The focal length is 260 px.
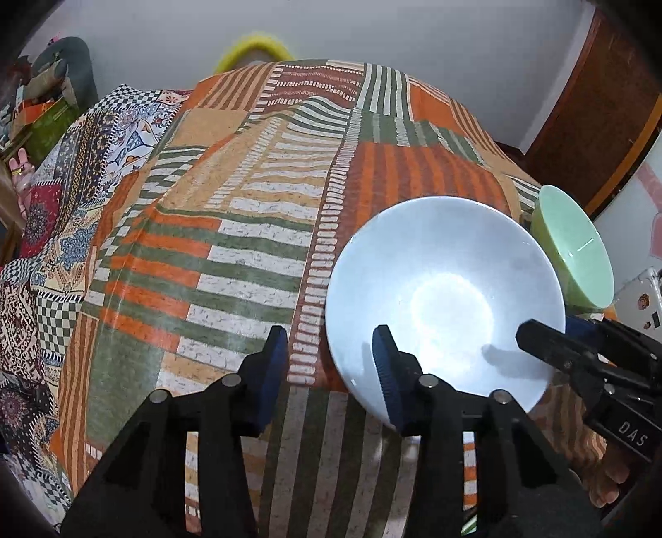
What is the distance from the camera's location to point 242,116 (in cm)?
36.7

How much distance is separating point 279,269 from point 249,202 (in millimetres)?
68

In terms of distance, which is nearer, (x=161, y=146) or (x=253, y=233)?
(x=253, y=233)

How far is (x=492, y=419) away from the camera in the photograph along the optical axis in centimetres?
5.3

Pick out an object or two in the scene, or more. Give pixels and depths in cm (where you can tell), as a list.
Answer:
- wooden door (596, 108)
- mint green bowl (573, 253)
- pale blue bowl (445, 304): 15.9 cm
- patchwork cloth (257, 232): 18.7 cm

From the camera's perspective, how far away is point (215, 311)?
15.6 cm

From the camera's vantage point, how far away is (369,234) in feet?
0.474

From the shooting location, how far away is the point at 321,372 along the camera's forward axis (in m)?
0.146

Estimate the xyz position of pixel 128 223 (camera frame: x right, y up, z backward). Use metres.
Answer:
(-0.204, 0.044, -0.192)

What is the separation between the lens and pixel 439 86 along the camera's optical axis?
1.129 metres

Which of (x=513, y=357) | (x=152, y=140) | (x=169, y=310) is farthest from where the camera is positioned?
(x=152, y=140)

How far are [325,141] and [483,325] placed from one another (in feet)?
0.854

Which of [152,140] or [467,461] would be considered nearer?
[467,461]

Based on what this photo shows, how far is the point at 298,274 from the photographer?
17.5cm

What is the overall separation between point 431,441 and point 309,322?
11.8 cm

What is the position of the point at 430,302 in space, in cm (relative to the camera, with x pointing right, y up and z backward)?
(6.6, -2.4, -16.0)

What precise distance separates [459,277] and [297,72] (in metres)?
0.515

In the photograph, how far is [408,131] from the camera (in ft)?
1.087
